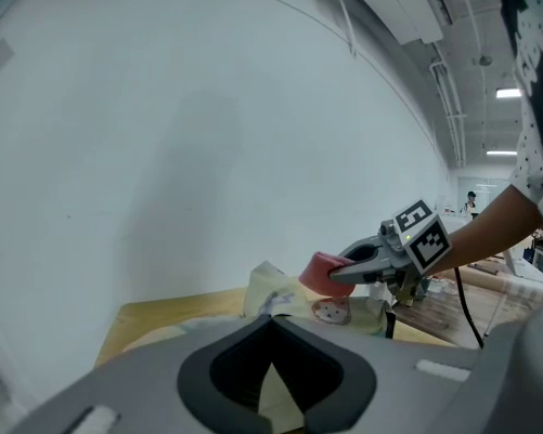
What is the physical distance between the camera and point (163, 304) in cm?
35.5

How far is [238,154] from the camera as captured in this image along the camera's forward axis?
47.0 centimetres

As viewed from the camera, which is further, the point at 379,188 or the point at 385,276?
the point at 379,188

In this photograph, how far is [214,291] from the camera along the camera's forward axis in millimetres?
450

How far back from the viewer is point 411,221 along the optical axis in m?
0.195

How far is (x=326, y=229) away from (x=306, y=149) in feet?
1.071

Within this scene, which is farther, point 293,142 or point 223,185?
point 293,142

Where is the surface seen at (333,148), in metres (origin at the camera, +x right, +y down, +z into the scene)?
(0.261, -0.294, 0.656)

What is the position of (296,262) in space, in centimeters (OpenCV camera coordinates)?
(9.3, 16.9, 58.9)

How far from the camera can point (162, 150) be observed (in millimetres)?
370

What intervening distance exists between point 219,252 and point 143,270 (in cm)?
21.7

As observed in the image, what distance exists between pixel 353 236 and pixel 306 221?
1.069ft

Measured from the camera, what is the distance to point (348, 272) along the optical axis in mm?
233

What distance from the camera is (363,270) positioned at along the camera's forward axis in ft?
0.726

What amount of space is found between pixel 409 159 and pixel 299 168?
1.261 meters

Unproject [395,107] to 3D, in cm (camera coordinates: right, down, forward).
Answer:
(98.3, -90.8, 101.9)

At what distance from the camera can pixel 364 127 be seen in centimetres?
78.0

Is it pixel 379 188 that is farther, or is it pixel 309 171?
pixel 379 188

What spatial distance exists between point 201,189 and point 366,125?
0.922 m

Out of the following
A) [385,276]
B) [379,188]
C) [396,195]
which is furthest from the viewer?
[396,195]

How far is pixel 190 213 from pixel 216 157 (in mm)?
173

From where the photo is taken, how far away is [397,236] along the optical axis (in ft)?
0.711

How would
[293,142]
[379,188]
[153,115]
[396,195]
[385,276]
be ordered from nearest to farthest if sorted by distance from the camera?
[385,276]
[153,115]
[293,142]
[379,188]
[396,195]
